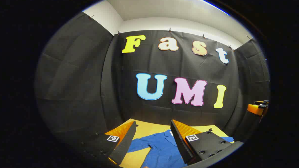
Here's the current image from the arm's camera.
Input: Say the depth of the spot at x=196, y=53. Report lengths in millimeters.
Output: It's 746 millimetres away.
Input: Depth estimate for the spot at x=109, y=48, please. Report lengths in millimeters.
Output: Close to 923 millimetres.
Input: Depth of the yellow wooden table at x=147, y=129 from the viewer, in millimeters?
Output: Around 691 millimetres.
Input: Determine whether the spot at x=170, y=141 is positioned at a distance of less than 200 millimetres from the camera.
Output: No.
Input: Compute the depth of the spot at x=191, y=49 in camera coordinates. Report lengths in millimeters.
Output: Somewhere near 762 millimetres.
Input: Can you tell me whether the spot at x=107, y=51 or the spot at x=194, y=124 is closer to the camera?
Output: The spot at x=194, y=124 is closer to the camera.
